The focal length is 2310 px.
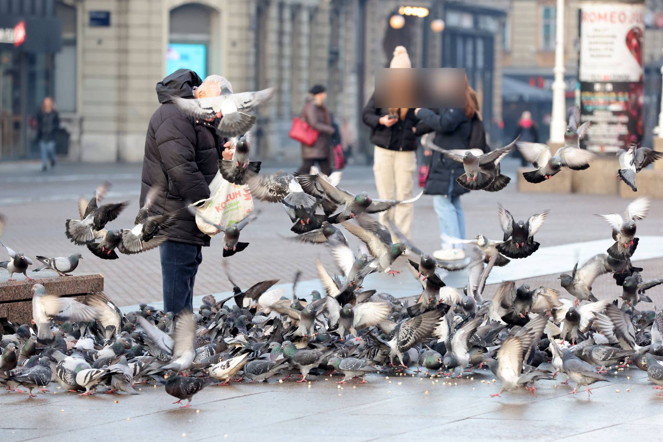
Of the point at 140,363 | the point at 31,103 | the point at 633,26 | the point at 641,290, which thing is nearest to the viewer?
the point at 140,363

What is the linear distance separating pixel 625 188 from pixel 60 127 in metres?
30.0

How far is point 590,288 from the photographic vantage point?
1581 centimetres

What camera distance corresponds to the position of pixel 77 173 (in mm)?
55156

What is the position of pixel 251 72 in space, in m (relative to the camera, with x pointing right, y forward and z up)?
(-2.52, 73.25, 4.71)

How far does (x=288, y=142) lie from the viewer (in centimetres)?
7719

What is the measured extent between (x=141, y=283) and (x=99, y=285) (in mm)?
5034

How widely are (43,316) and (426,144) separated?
18.3 feet

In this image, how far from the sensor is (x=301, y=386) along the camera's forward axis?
13203 millimetres

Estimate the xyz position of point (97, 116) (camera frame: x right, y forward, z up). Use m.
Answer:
(-6.88, 67.94, 3.07)

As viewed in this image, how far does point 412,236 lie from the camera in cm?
2873

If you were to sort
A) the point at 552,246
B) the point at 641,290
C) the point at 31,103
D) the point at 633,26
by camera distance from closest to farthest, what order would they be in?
the point at 641,290 < the point at 552,246 < the point at 633,26 < the point at 31,103

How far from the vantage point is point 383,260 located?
49.4 feet

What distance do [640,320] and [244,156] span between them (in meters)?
3.15

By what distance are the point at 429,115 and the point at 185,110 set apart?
832 cm

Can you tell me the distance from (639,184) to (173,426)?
3062cm

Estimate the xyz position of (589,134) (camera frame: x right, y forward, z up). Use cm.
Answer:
(495, 4444, 165)

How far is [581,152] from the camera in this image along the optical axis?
16.3 metres

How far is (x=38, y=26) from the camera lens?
207ft

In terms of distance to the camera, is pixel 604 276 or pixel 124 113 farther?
pixel 124 113

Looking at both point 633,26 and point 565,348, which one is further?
point 633,26

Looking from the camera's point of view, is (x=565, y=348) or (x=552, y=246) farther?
(x=552, y=246)

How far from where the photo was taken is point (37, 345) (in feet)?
46.1
